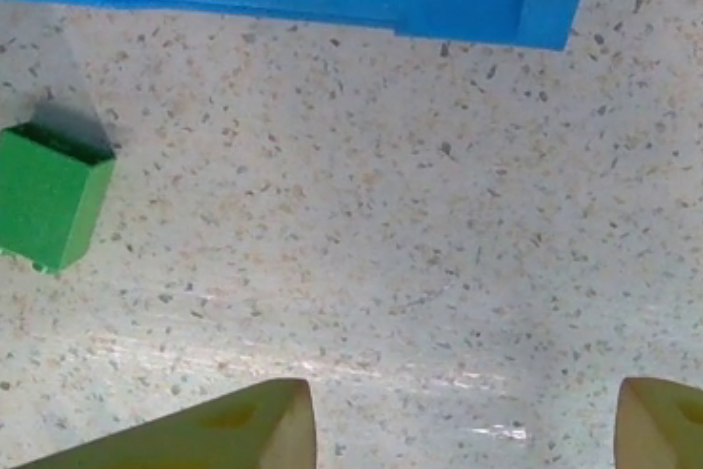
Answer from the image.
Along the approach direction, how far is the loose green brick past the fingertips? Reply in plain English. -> Along where the gripper points, the separation between its tips and the loose green brick is 0.134 m.
